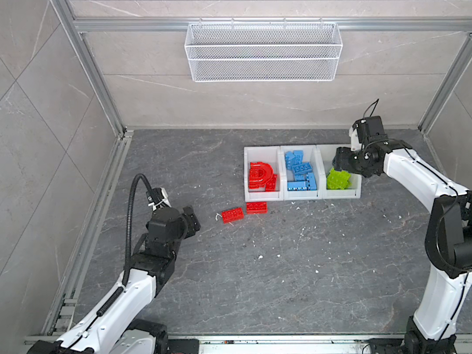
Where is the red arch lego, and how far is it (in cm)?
(261, 175), 103.5 cm
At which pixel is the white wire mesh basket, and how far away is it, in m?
(239, 48), 0.925 m
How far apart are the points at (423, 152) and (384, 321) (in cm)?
62.9
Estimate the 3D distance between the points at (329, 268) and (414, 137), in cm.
65.6
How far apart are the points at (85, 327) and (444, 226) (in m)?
0.569
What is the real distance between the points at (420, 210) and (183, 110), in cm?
88.2
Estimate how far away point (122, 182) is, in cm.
107.6
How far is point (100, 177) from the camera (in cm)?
115.5
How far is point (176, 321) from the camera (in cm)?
80.7
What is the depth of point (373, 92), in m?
1.146
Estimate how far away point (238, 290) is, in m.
0.853
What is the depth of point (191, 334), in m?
0.799
